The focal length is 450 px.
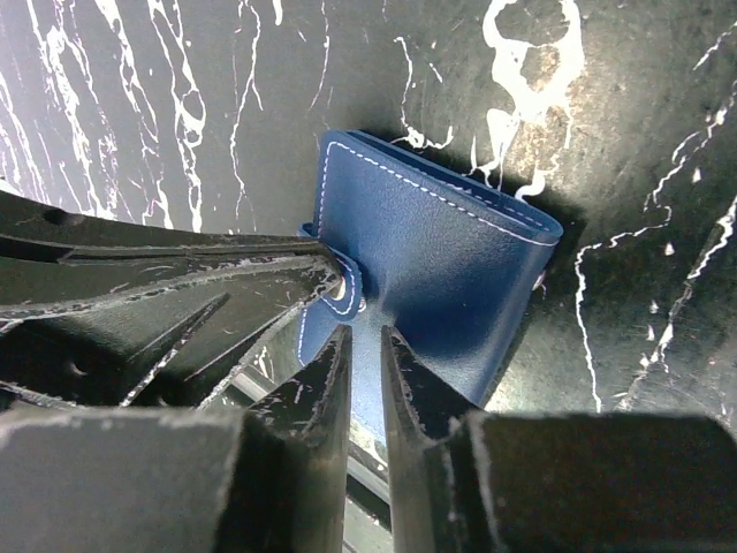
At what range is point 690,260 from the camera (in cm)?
10.1

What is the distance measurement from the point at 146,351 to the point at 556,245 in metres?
0.12

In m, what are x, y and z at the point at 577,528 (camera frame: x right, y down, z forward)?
(0.014, 0.016, 0.030)

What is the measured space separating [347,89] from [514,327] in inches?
3.57

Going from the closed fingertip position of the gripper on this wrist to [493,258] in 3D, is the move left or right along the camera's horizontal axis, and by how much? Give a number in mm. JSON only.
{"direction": "right", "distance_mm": 33}

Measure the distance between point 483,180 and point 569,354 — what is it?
5.6 cm

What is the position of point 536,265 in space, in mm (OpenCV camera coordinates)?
(40, -4, 112)

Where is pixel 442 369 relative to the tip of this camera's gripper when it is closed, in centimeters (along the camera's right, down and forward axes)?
(2.3, 0.8, -0.8)

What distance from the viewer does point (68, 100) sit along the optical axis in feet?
0.95

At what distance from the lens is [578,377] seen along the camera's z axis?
0.426 feet

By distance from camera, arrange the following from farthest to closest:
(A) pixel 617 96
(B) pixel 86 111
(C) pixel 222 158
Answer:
(B) pixel 86 111 → (C) pixel 222 158 → (A) pixel 617 96

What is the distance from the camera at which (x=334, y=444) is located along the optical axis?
9.1 centimetres

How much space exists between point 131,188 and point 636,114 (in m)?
0.27

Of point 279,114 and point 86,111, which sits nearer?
point 279,114

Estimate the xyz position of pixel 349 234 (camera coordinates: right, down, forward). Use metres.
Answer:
(-0.008, -0.015, 0.148)

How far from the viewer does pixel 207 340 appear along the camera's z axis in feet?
0.46

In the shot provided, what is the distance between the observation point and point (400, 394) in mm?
91

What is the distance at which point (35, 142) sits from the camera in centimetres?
36.0

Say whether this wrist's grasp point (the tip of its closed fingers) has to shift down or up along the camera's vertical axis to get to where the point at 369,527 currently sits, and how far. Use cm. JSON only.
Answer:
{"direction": "down", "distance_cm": 11.0}

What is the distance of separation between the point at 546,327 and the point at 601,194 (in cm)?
4.2

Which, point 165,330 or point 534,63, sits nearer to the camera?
point 534,63

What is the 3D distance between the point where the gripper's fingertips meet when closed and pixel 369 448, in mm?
87

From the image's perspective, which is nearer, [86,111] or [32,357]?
[32,357]

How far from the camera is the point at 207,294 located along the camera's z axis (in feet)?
0.43

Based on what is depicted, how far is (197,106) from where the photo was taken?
20.1cm

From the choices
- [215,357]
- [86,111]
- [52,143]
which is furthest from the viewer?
[52,143]

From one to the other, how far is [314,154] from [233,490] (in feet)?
0.47
